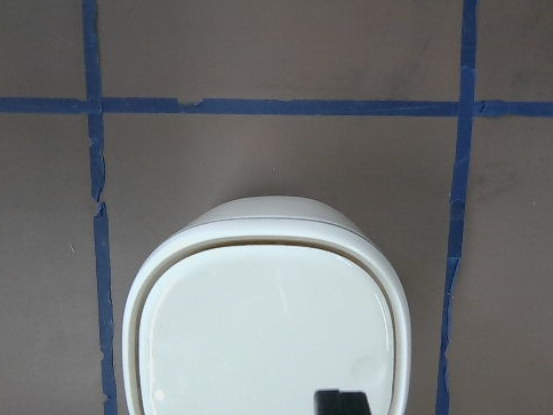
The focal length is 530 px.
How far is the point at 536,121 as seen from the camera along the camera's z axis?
347mm

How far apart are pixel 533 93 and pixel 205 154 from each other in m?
0.222

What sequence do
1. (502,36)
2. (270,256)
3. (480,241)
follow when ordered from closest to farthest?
(270,256) → (502,36) → (480,241)

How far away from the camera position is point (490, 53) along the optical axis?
341 mm

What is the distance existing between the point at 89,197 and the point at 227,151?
99mm

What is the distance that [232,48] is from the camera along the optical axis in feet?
1.136

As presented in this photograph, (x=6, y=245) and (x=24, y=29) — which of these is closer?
(x=24, y=29)

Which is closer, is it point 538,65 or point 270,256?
point 270,256

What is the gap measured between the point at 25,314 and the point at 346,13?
0.302m

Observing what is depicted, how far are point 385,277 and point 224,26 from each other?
203 mm

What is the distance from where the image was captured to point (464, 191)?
1.169 ft

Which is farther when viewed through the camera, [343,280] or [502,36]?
[502,36]

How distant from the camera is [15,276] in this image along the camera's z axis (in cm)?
37.6

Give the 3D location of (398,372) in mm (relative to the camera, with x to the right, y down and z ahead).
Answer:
(55, 75, 234)

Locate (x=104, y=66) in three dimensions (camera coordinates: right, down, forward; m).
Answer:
(-0.110, -0.090, 0.349)

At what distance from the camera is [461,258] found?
0.364 meters

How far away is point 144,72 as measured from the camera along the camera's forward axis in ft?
1.147

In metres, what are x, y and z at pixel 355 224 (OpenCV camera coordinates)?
(0.055, 0.012, 0.362)

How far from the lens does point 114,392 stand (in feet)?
1.276

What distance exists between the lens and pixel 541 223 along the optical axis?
0.358 m

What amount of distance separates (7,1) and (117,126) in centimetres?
9.9

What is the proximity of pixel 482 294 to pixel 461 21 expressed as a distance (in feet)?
0.611

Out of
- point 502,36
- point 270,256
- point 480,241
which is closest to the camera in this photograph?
point 270,256
